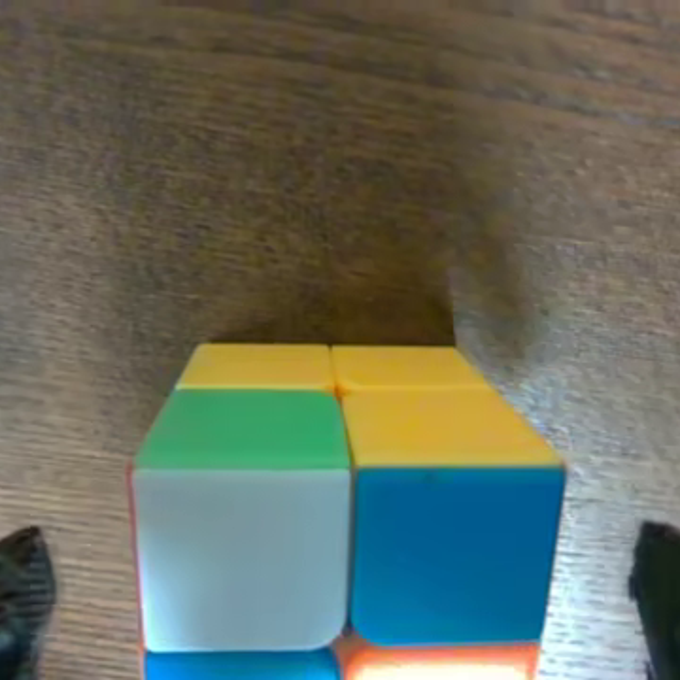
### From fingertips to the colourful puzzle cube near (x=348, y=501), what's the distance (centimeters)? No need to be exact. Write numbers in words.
Three centimetres

